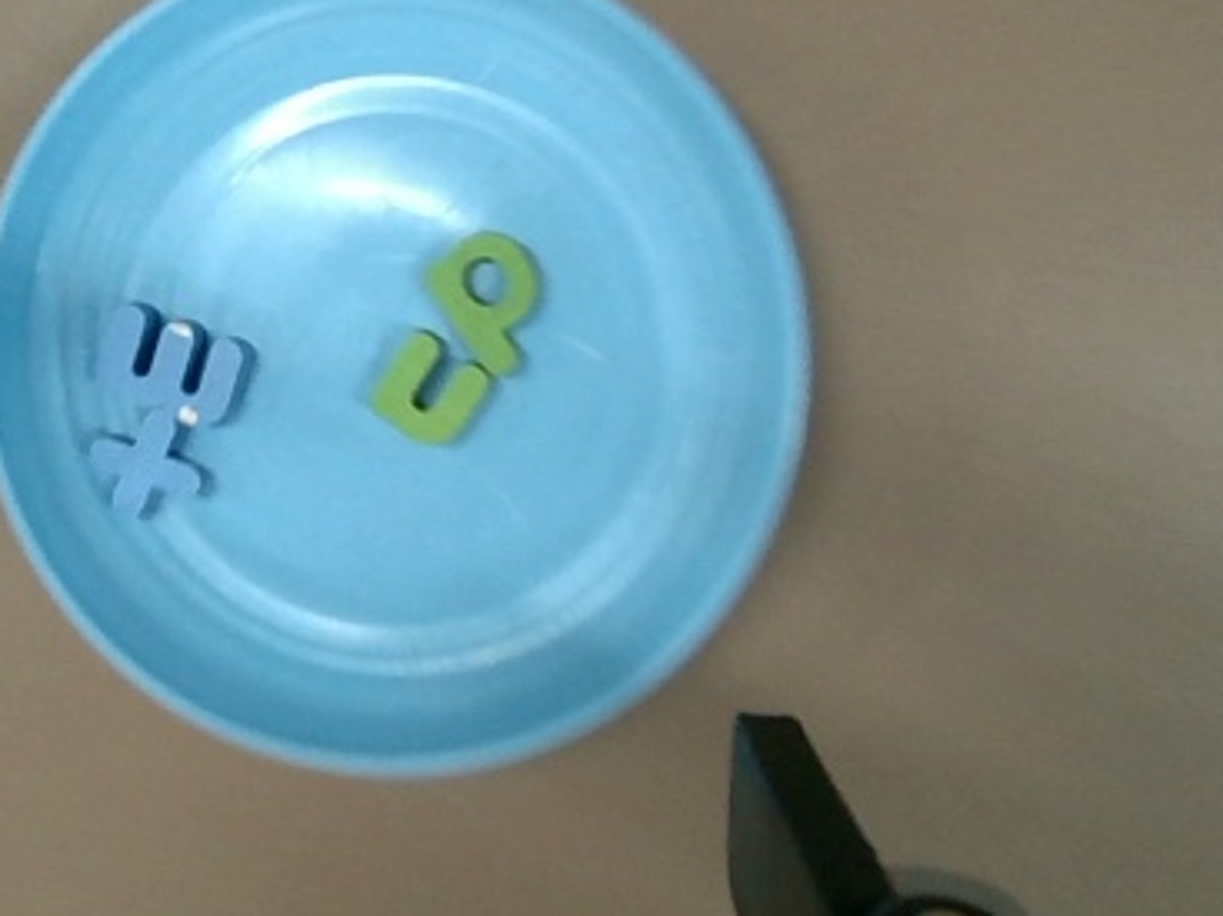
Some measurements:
### From this photo, how wide is the blue plate?
[a] 4 inches [b] 8 inches
[b] 8 inches

